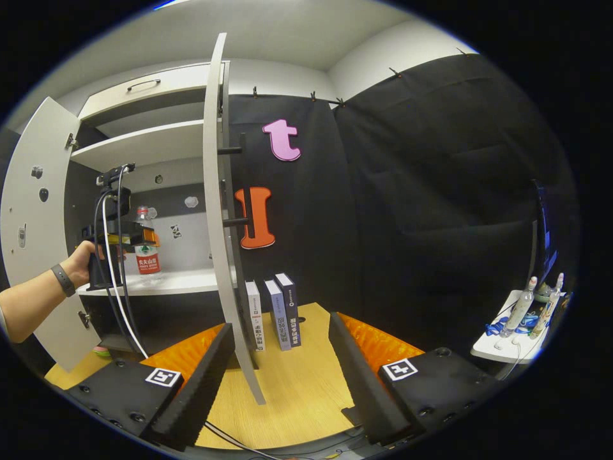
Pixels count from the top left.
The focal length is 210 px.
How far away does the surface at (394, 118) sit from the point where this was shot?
33 in
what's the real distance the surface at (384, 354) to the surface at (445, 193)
35 in
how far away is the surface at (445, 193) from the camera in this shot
29 in
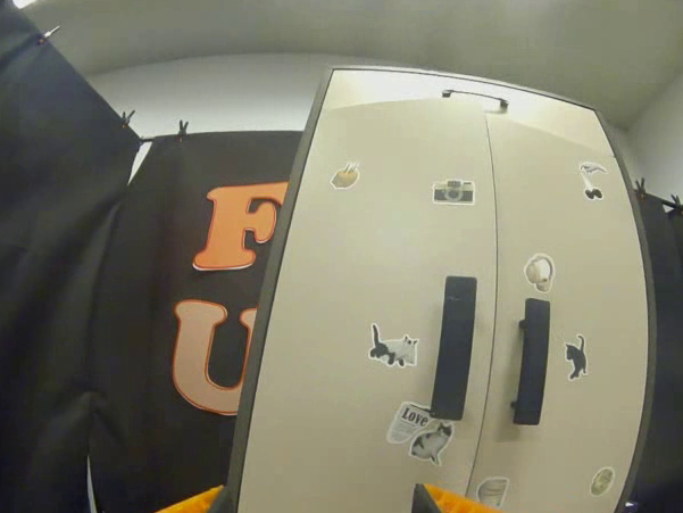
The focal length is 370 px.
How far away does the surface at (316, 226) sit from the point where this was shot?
18 in
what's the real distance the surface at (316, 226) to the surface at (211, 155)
33 in
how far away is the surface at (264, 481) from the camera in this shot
13 in
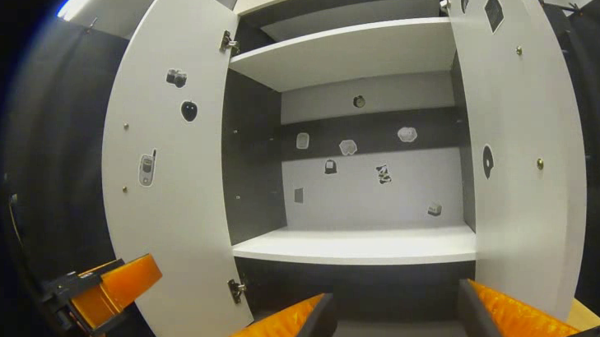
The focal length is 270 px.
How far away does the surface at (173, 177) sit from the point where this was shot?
17 in
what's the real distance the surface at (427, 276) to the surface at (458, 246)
13 in
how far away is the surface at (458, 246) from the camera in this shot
15 in
